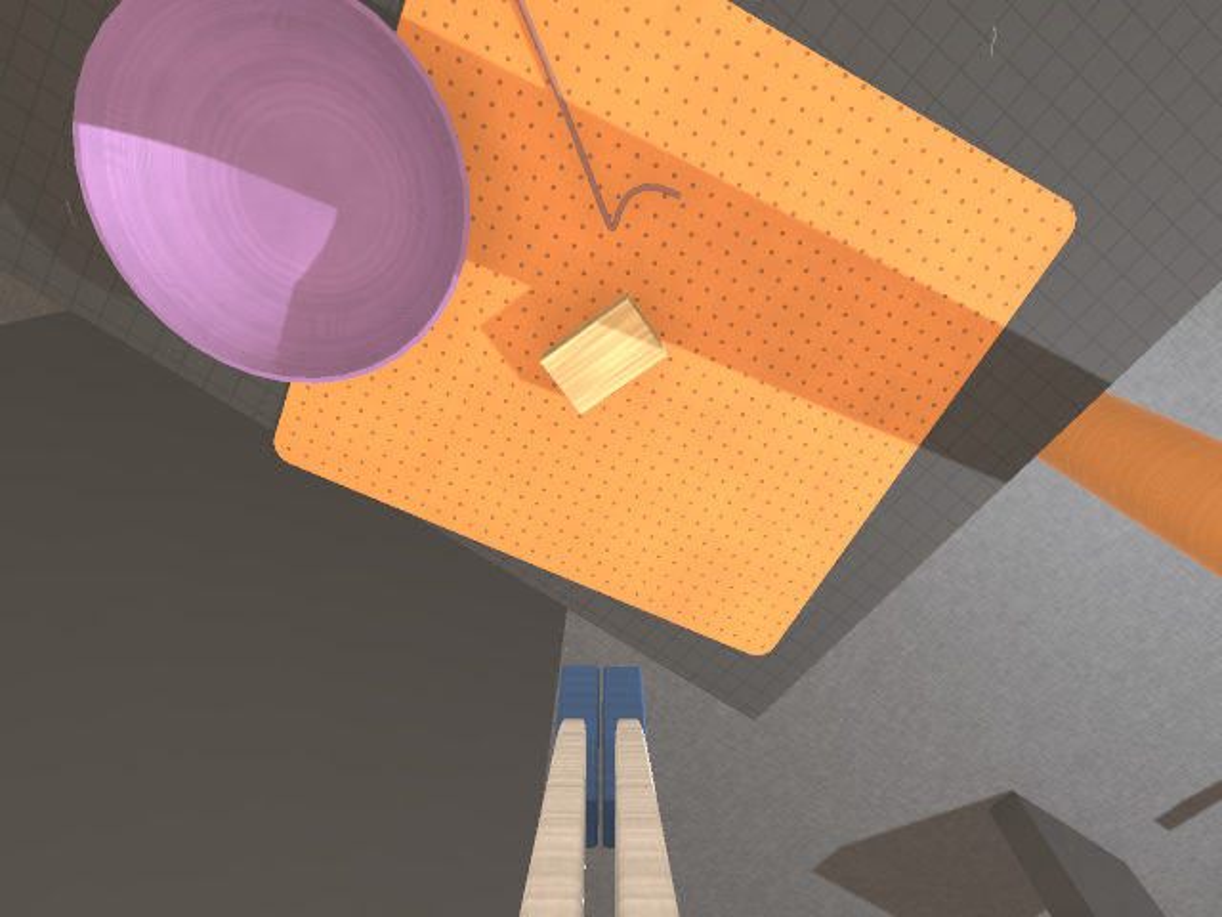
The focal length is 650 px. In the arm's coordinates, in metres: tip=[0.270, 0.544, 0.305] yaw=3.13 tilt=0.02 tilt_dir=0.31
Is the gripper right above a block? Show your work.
Block: at (604, 354)
Where the gripper would land: (614, 367)
Offset right in the image ≈ -0.005 m
Offset up in the image ≈ 0.007 m
Image right, in the arm's axes = (cos(yaw), sin(yaw)) = (cos(3.13), sin(3.13)) = (-1.000, 0.012)
Image up, in the arm's axes = (-sin(yaw), cos(yaw)) = (-0.012, -1.000)
Move = offset right · image right + offset up · image up = -0.005 · (-1.000, 0.012) + 0.007 · (-0.012, -1.000) = (0.005, -0.007) m
New position = tip + move = (0.270, 0.544) + (0.005, -0.007) = (0.275, 0.537) m
Distance to move = √(0.005² + (-0.007)²) = 0.009 m
Lined up (within 0.02 m)? 0.009 < 0.02, so yes
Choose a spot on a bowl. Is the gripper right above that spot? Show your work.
Bowl: at (273, 180)
Where the gripper would land: (614, 367)
Offset right in the image ≈ -0.183 m
Offset up in the image ≈ 0.094 m
Image right, in the arm's axes = (cos(yaw), sin(yaw)) = (cos(3.13), sin(3.13)) = (-1.000, 0.012)
Image up, in the arm's axes = (-sin(yaw), cos(yaw)) = (-0.012, -1.000)
Move = offset right · image right + offset up · image up = -0.183 · (-1.000, 0.012) + 0.094 · (-0.012, -1.000) = (0.182, -0.096) m
New position = tip + move = (0.270, 0.544) + (0.182, -0.096) = (0.452, 0.448) m
Distance to move = √(0.182² + (-0.096)²) = 0.206 m
Lined up (within 0.02 m)? 0.206 ≥ 0.02, so no
